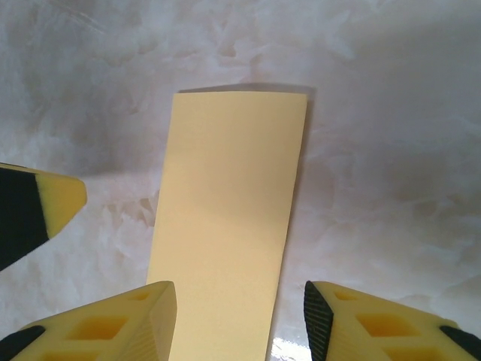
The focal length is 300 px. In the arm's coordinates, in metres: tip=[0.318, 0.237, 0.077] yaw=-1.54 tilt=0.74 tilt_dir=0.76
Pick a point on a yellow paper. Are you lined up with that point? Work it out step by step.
Yellow paper: pixel (234, 142)
Going straight down, the gripper lands at: (309, 261)
Error right in the image ≈ -0.044 m
Error up in the image ≈ 0.066 m
Image right, in the arm's axes = (cos(yaw), sin(yaw)) = (cos(-1.54), sin(-1.54)) = (0.031, -1.000)
Image up, in the arm's axes = (-sin(yaw), cos(yaw)) = (1.000, 0.031)
Move = error right × image right + error up × image up = -0.044 × (0.031, -1.000) + 0.066 × (1.000, 0.031) = (0.065, 0.046) m
Target = tip + move = (0.318, 0.237) + (0.065, 0.046) = (0.383, 0.283) m
Length of the move = √(0.065² + 0.046²) = 0.080 m
Lined up (within 0.02 m)? 0.080 ≥ 0.02, so no
